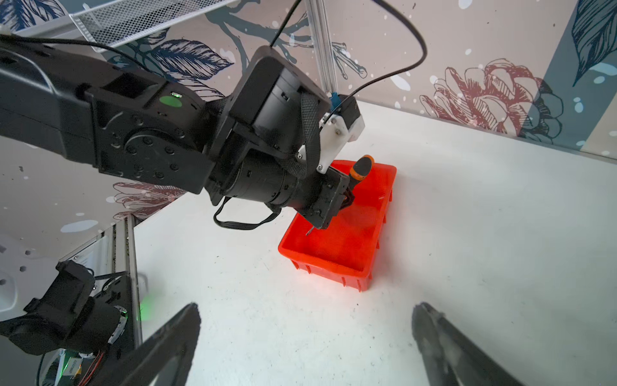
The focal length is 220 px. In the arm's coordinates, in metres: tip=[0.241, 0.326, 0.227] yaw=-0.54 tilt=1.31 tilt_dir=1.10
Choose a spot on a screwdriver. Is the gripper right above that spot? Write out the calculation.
Screwdriver: at (361, 169)
Going straight down, the gripper lands: below the picture
Error right in the picture ≈ 0.059 m
Error up in the picture ≈ 0.225 m
Picture right, in the arm's axes = (cos(yaw), sin(yaw)) = (cos(-0.54), sin(-0.54)) = (0.858, -0.514)
Picture up, in the arm's axes = (-sin(yaw), cos(yaw)) = (0.514, 0.858)
Move = error right × picture right + error up × picture up = 0.059 × (0.858, -0.514) + 0.225 × (0.514, 0.858) = (0.166, 0.163) m
Target = tip + move = (0.241, 0.326) + (0.166, 0.163) = (0.407, 0.489) m
Length of the move = √(0.166² + 0.163²) = 0.233 m
Lined up (within 0.02 m)? 0.233 ≥ 0.02, so no
